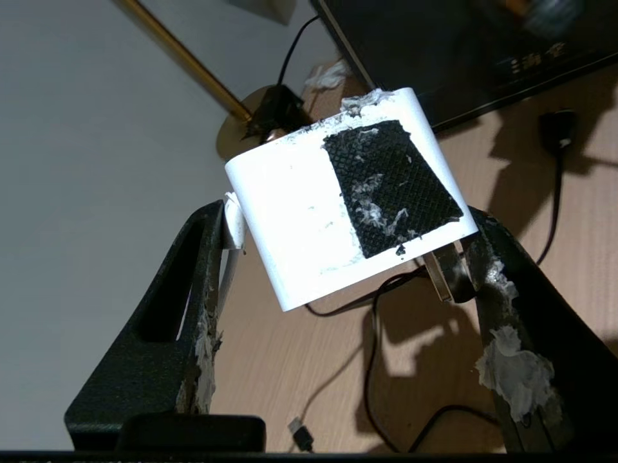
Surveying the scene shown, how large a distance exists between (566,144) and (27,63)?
1.690ft

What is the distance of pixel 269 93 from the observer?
0.521 metres

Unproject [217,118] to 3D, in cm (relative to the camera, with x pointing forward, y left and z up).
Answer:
(58.4, 12.8, 15.8)

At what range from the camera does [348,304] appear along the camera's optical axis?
44.0 centimetres

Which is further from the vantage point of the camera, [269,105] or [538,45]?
[269,105]

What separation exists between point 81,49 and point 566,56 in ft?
1.630

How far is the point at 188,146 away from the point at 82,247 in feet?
0.611

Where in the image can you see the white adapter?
(339, 193)

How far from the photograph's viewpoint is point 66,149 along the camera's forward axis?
1.437 feet

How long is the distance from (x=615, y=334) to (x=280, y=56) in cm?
58.8

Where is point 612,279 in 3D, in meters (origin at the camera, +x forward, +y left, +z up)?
(0.311, -0.228, -0.036)

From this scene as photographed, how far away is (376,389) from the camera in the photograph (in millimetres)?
374

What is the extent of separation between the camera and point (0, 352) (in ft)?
1.298

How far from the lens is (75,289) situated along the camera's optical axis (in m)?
0.446

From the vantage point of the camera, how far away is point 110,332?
47.4cm

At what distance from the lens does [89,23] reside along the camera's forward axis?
1.485ft

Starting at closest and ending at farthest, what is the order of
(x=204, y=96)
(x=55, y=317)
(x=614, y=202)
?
(x=614, y=202)
(x=55, y=317)
(x=204, y=96)

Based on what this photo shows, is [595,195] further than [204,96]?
No
